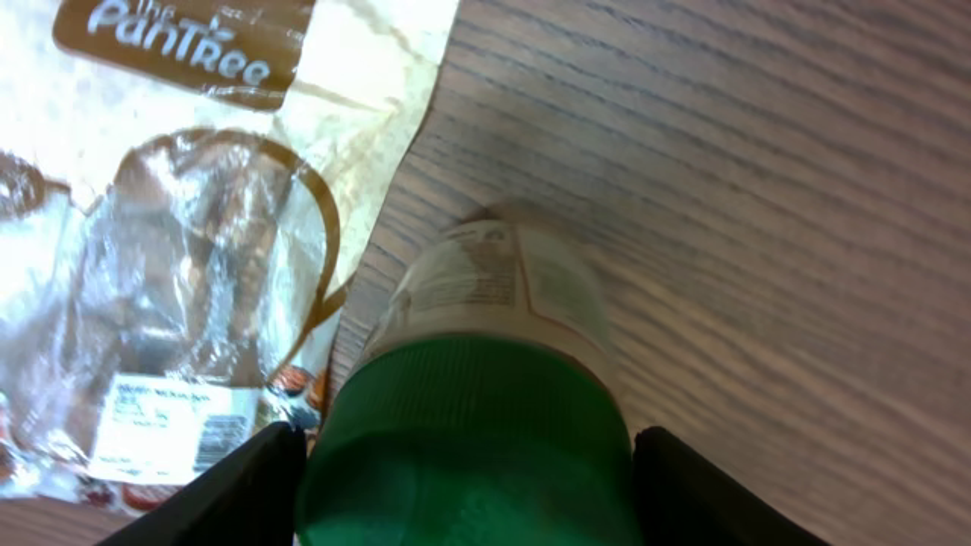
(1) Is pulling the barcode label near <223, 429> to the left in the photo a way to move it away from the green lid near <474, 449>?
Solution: yes
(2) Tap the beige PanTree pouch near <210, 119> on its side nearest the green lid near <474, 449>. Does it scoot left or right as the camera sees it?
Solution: left
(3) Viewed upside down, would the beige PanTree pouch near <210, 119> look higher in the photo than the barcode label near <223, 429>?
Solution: no
